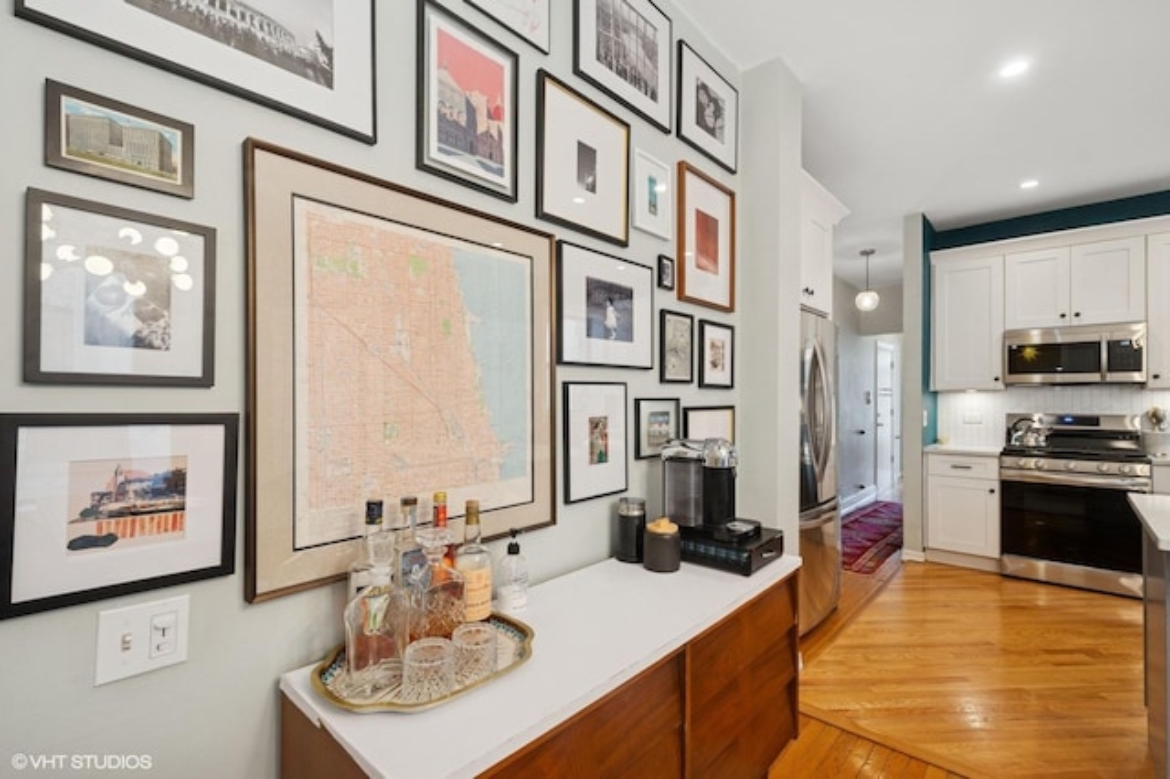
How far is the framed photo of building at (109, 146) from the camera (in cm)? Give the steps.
Endpoints: (43, 121), (194, 157)
Actual size: about 25.6 cm
Apparent size = sqrt((194 - 43)^2 + (157 - 121)^2) = 155 px
Focal length: about 520 px
Distance = focal length * actual size / apparent size = 520 * 25.6 / 155 = 85.9 cm
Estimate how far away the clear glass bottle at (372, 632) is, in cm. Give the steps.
Endpoints: (375, 565), (375, 694)
Actual size: about 23.9 cm
Apparent size = 694 - 565 = 129 px
Distance = focal length * actual size / apparent size = 520 * 23.9 / 129 = 96.3 cm
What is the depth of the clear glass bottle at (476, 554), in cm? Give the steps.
Endpoints: (465, 502), (483, 620)
Actual size: about 27.2 cm
Apparent size = sqrt((483 - 465)^2 + (620 - 502)^2) = 119 px
Distance = focal length * actual size / apparent size = 520 * 27.2 / 119 = 118.9 cm
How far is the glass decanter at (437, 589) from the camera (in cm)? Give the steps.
Endpoints: (444, 527), (437, 636)
Actual size: about 22.9 cm
Apparent size = sqrt((444 - 437)^2 + (636 - 527)^2) = 109 px
Distance = focal length * actual size / apparent size = 520 * 22.9 / 109 = 109.2 cm
